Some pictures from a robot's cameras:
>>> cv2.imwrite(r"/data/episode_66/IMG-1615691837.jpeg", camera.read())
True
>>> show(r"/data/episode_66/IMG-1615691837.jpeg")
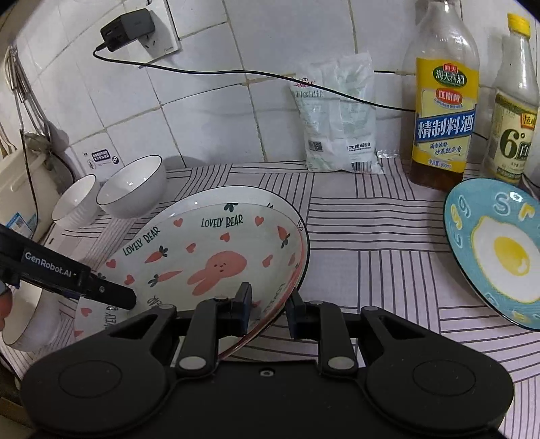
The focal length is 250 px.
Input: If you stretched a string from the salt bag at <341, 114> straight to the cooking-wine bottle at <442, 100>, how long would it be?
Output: ~12 centimeters
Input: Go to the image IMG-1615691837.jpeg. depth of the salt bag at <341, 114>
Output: ~25 centimeters
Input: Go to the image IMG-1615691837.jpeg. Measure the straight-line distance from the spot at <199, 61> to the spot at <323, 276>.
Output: ~31 centimeters
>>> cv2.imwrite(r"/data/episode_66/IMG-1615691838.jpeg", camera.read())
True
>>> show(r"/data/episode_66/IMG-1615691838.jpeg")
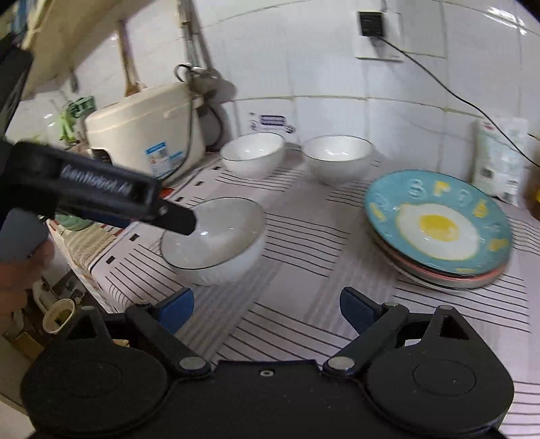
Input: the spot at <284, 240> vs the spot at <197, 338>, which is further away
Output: The spot at <284, 240>
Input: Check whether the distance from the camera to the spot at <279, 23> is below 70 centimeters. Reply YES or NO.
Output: YES
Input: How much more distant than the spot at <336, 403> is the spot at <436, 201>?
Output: ~24 centimeters
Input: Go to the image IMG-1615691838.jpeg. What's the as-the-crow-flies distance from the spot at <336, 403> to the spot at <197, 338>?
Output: ~21 centimeters
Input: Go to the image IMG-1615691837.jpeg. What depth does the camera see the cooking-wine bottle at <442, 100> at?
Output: ~18 centimeters
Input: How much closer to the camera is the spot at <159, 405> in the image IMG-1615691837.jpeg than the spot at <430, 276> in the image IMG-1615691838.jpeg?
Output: 14 centimeters
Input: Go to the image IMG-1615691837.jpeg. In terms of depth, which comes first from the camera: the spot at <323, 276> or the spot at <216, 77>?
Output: The spot at <323, 276>
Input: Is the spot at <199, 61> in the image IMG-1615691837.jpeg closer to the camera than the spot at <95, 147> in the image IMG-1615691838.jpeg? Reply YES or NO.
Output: YES
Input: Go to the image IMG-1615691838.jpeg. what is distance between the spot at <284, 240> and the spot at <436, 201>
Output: ~22 centimeters
